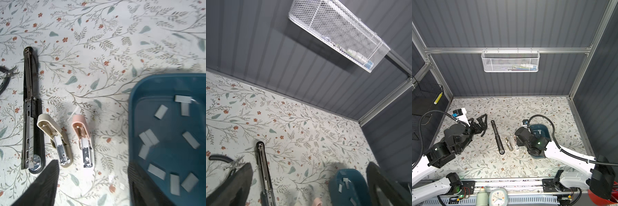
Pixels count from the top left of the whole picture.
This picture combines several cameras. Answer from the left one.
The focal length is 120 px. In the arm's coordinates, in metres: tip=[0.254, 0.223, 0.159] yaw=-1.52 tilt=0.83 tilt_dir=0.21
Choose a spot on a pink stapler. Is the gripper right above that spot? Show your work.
Pink stapler: pixel (82, 140)
Where the gripper would land: (105, 153)
Error right in the image: about -0.039 m
Error up in the image: about 0.022 m
Image right, in the arm's axes = (cos(yaw), sin(yaw)) = (cos(-1.52), sin(-1.52)) = (0.051, -0.999)
Image up, in the arm's axes = (-sin(yaw), cos(yaw)) = (0.999, 0.051)
Move = error right * image right + error up * image up = -0.039 * (0.051, -0.999) + 0.022 * (0.999, 0.051) = (0.020, 0.040) m
New position = tip + move = (0.254, 0.223) + (0.020, 0.040) = (0.274, 0.263) m
Length of the move = sqrt(0.020^2 + 0.040^2) = 0.045 m
Lined up (within 0.02 m)? 0.045 >= 0.02, so no
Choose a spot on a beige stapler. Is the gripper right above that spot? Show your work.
Beige stapler: pixel (54, 138)
Where the gripper would land: (105, 153)
Error right in the image: about -0.099 m
Error up in the image: about 0.026 m
Image right, in the arm's axes = (cos(yaw), sin(yaw)) = (cos(-1.52), sin(-1.52)) = (0.051, -0.999)
Image up, in the arm's axes = (-sin(yaw), cos(yaw)) = (0.999, 0.051)
Move = error right * image right + error up * image up = -0.099 * (0.051, -0.999) + 0.026 * (0.999, 0.051) = (0.021, 0.100) m
New position = tip + move = (0.254, 0.223) + (0.021, 0.100) = (0.275, 0.323) m
Length of the move = sqrt(0.021^2 + 0.100^2) = 0.102 m
Lined up (within 0.02 m)? 0.102 >= 0.02, so no
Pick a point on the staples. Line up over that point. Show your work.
Staples: pixel (191, 140)
Where the gripper would land: (105, 153)
Error right in the image: about 0.157 m
Error up in the image: about 0.020 m
Image right, in the arm's axes = (cos(yaw), sin(yaw)) = (cos(-1.52), sin(-1.52)) = (0.051, -0.999)
Image up, in the arm's axes = (-sin(yaw), cos(yaw)) = (0.999, 0.051)
Move = error right * image right + error up * image up = 0.157 * (0.051, -0.999) + 0.020 * (0.999, 0.051) = (0.028, -0.156) m
New position = tip + move = (0.254, 0.223) + (0.028, -0.156) = (0.282, 0.067) m
Length of the move = sqrt(0.028^2 + (-0.156)^2) = 0.158 m
Already lined up (within 0.02 m)? 0.158 >= 0.02, so no
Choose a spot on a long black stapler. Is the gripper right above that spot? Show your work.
Long black stapler: pixel (30, 110)
Where the gripper would land: (105, 153)
Error right in the image: about -0.158 m
Error up in the image: about 0.082 m
Image right, in the arm's axes = (cos(yaw), sin(yaw)) = (cos(-1.52), sin(-1.52)) = (0.051, -0.999)
Image up, in the arm's axes = (-sin(yaw), cos(yaw)) = (0.999, 0.051)
Move = error right * image right + error up * image up = -0.158 * (0.051, -0.999) + 0.082 * (0.999, 0.051) = (0.074, 0.162) m
New position = tip + move = (0.254, 0.223) + (0.074, 0.162) = (0.328, 0.385) m
Length of the move = sqrt(0.074^2 + 0.162^2) = 0.178 m
Lined up (within 0.02 m)? 0.178 >= 0.02, so no
